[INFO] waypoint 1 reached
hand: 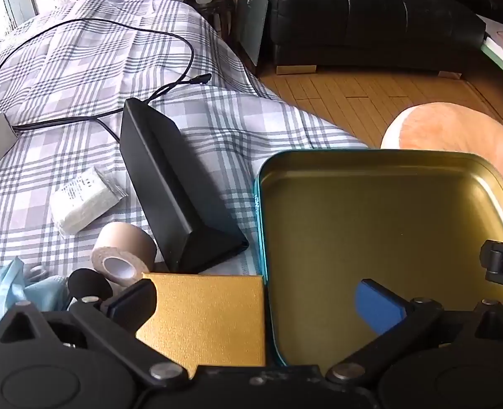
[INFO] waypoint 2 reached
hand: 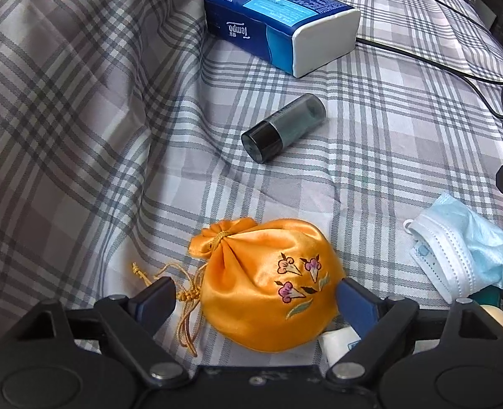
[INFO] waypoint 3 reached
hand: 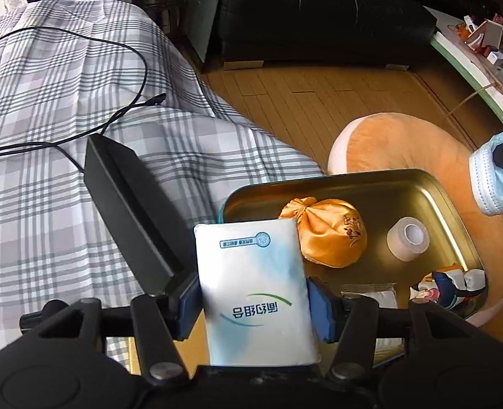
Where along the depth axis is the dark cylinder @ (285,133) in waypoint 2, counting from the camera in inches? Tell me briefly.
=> About 9.0 inches from the camera.
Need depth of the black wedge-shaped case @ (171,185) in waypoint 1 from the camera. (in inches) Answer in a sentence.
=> I'd estimate 8.3 inches.
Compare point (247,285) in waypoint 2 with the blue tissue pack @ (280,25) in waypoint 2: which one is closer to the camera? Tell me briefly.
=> Going with point (247,285) in waypoint 2.
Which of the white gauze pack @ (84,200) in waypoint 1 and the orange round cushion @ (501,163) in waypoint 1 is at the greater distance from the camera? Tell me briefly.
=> the orange round cushion
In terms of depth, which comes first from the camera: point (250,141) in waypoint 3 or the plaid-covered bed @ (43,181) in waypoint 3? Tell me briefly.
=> The plaid-covered bed @ (43,181) in waypoint 3, I think.
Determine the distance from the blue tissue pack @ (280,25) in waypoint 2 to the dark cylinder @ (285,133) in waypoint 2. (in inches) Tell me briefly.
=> 4.4 inches
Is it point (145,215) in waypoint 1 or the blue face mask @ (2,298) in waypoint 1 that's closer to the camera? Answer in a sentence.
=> That would be the blue face mask @ (2,298) in waypoint 1.
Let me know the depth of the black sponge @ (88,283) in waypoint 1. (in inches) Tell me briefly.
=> 8.0 inches, roughly.
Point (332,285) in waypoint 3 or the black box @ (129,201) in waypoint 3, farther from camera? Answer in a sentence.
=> The farther one is point (332,285) in waypoint 3.
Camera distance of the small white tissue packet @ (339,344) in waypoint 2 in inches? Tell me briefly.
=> About 5.6 inches from the camera.
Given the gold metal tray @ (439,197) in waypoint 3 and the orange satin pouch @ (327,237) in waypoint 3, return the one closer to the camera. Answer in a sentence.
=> That would be the orange satin pouch.
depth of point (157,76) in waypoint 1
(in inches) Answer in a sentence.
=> I'd estimate 15.3 inches.
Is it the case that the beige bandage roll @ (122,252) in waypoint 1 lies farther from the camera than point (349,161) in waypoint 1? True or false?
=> False.
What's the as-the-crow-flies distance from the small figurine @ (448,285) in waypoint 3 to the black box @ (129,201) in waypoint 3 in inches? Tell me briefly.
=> Looks like 12.2 inches.
